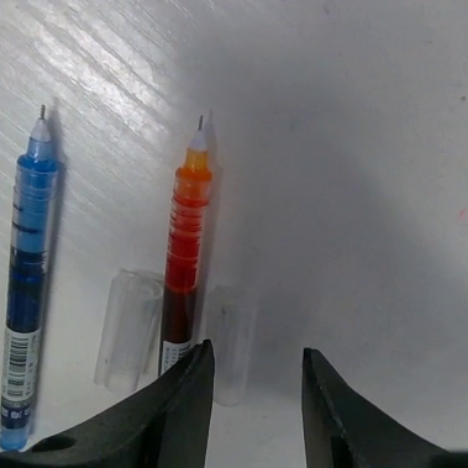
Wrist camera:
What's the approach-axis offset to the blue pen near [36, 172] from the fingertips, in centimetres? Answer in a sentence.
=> It's 1.5 cm.
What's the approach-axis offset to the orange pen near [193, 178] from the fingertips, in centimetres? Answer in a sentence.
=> It's 1.8 cm.
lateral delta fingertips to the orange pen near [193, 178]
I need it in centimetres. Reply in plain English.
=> Roughly 1.5 cm to the left for the orange pen near [193, 178].
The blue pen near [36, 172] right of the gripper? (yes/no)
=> no
